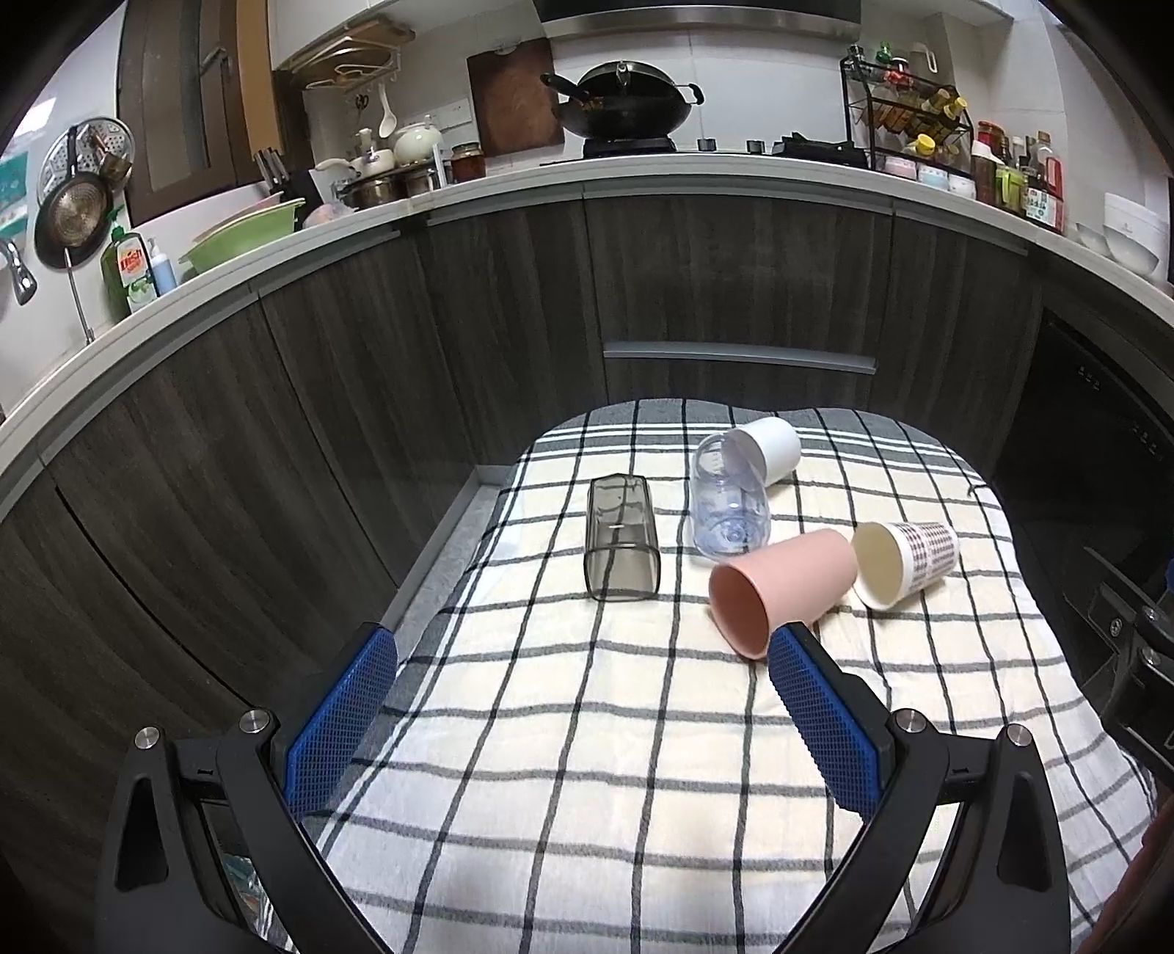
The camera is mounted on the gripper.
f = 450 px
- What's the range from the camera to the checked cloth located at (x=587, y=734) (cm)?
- around 27.1cm
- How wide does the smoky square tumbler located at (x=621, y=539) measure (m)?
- around 0.052m
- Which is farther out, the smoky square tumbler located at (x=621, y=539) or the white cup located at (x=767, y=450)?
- the white cup
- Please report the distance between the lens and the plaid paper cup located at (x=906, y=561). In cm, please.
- around 26.8cm
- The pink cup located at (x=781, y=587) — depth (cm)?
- around 26.9cm
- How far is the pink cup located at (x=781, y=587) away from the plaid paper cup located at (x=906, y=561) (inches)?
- around 4.4in
